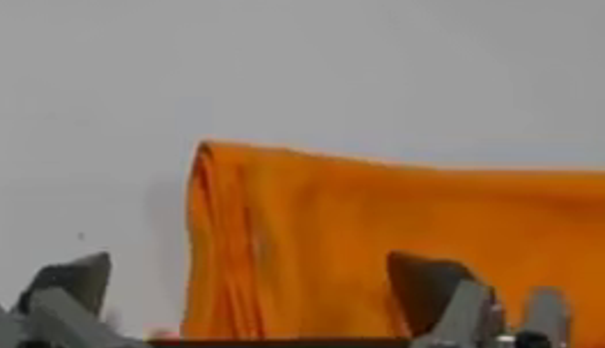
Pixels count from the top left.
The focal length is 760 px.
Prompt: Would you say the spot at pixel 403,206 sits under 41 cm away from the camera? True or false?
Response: True.

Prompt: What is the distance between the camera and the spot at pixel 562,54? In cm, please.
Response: 41.0 cm.

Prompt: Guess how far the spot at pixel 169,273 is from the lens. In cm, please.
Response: 25.5 cm.

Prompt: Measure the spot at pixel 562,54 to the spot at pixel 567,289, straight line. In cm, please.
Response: 16.8 cm.

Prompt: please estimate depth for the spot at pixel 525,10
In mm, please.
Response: 442 mm.

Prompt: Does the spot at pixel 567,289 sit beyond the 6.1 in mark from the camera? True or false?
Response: True.

